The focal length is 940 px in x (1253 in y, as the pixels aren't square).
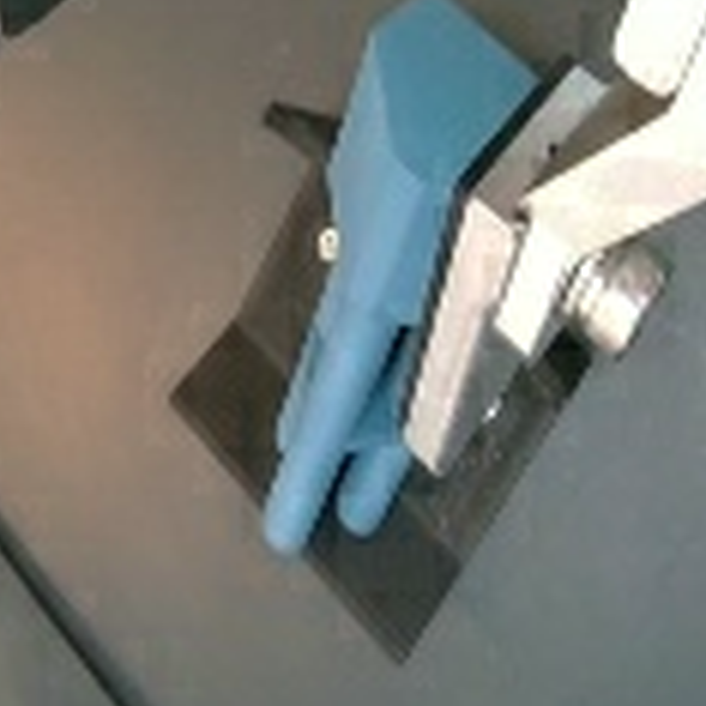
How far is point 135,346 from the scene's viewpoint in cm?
42.2

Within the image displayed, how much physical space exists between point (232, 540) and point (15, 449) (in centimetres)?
12.0

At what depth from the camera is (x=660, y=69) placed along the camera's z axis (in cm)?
11.1

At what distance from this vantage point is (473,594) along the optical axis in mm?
387

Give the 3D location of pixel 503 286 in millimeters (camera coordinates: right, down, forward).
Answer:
(18, -6, 124)

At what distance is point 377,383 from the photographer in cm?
33.2

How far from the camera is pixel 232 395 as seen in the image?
1.260ft

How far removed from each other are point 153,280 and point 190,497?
7.5 centimetres

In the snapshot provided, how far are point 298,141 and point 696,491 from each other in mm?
170

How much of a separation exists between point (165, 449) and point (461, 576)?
0.444 ft

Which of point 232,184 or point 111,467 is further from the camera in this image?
point 111,467

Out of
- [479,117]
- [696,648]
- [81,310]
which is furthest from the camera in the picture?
[81,310]

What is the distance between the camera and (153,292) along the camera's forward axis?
417 millimetres

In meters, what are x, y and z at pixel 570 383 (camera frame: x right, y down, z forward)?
(0.071, 0.008, 0.335)

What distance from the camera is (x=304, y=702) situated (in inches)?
16.22

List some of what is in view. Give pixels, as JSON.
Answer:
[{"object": "fixture", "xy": [286, 425]}]

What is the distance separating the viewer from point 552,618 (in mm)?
379
